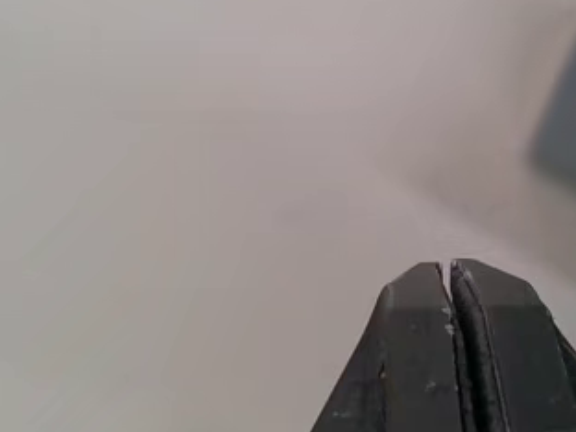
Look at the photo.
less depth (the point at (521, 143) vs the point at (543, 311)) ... point at (543, 311)
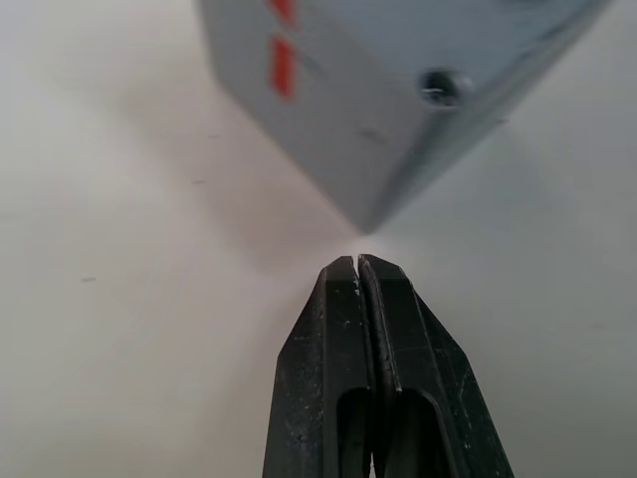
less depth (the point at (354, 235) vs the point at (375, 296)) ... point at (375, 296)
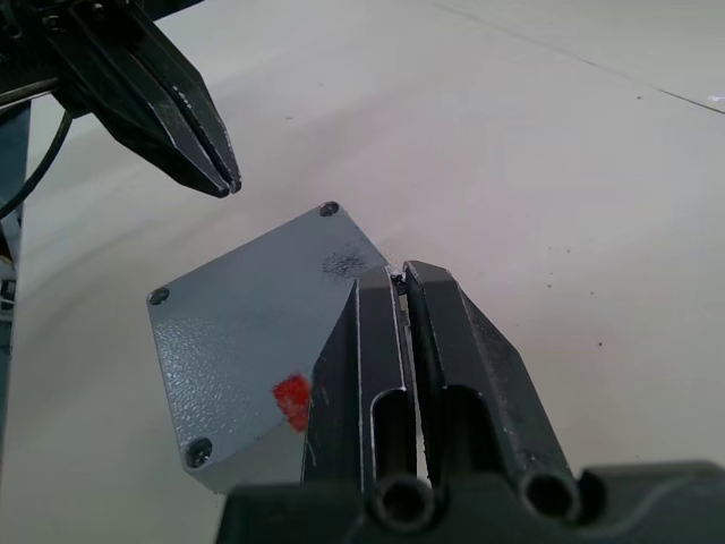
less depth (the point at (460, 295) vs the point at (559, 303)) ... point at (460, 295)
